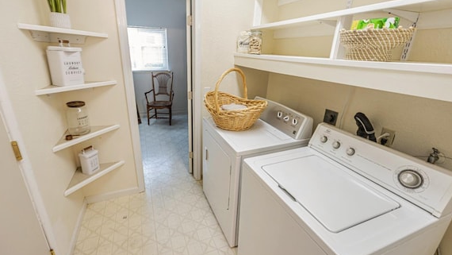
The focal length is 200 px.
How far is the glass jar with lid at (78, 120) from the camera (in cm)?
162.8
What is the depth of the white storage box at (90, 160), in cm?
174.9
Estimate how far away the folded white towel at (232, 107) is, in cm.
167.5
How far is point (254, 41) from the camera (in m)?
1.801
